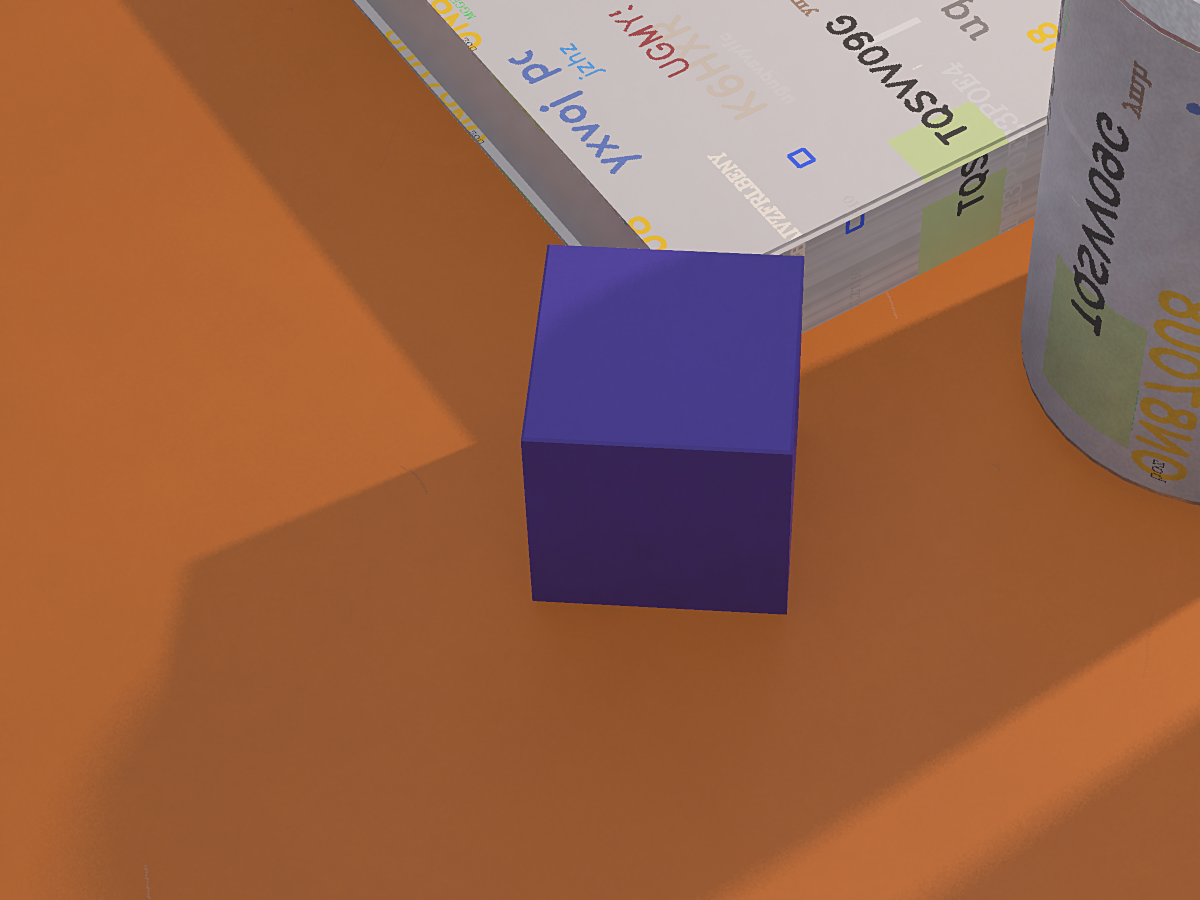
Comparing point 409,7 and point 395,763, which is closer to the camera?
point 395,763

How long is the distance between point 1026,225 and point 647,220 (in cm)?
7.9

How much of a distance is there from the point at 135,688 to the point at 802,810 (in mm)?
114

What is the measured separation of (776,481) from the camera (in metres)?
0.483

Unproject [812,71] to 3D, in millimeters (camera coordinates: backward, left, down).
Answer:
(-560, -40, -71)

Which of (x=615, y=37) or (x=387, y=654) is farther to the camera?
(x=615, y=37)

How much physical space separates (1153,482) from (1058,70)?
0.078 metres

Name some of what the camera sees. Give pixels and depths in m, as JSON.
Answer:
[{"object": "block", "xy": [663, 428], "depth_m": 0.481}]

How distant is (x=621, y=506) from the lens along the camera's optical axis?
491 millimetres

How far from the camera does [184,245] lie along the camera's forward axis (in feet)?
1.871

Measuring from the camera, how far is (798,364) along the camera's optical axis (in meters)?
0.495

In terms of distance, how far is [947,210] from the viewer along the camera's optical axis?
1.808ft

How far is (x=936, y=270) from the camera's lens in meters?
0.561

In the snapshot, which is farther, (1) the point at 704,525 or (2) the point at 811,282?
(2) the point at 811,282

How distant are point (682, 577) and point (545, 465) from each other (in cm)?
3.6

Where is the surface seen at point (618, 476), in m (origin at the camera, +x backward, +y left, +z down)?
(-0.485, -0.003, 0.004)

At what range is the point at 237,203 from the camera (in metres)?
0.577

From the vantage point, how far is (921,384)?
0.543 m
